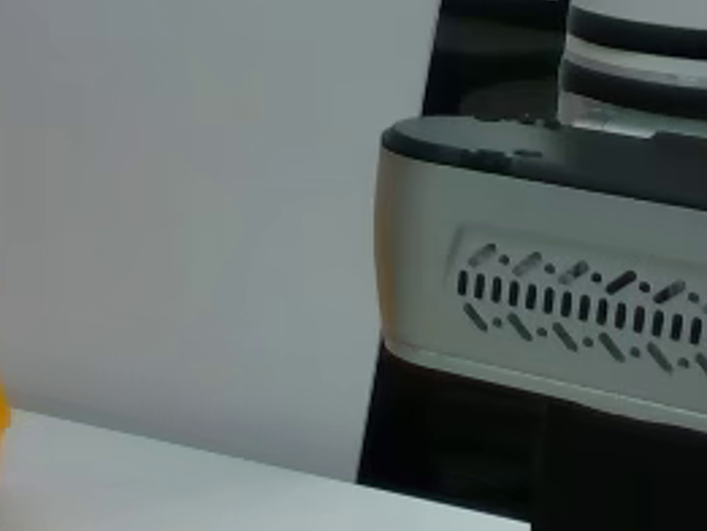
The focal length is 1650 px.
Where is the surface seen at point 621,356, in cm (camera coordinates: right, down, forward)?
(5.1, 1.7, 32.2)

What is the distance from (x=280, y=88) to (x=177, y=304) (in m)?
0.132

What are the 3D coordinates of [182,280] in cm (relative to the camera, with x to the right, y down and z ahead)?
(-9.3, 0.8, 89.8)

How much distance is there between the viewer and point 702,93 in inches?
13.34

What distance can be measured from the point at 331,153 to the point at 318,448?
163 millimetres

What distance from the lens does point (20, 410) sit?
0.913 meters

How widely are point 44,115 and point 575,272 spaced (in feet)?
2.012

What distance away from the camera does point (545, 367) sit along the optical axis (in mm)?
328

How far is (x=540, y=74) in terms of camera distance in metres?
1.967

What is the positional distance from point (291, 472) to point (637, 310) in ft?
1.834

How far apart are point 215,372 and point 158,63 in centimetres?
17.2

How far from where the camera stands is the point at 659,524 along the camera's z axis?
348mm

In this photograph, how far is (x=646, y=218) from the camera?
0.314 meters

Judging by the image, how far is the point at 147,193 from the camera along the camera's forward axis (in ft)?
2.928

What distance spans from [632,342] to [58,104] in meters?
0.617

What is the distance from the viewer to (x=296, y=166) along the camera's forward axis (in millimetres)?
886

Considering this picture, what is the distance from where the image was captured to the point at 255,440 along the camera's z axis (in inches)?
35.72

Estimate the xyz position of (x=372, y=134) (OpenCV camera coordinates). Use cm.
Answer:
(1.0, -7.0, 88.3)
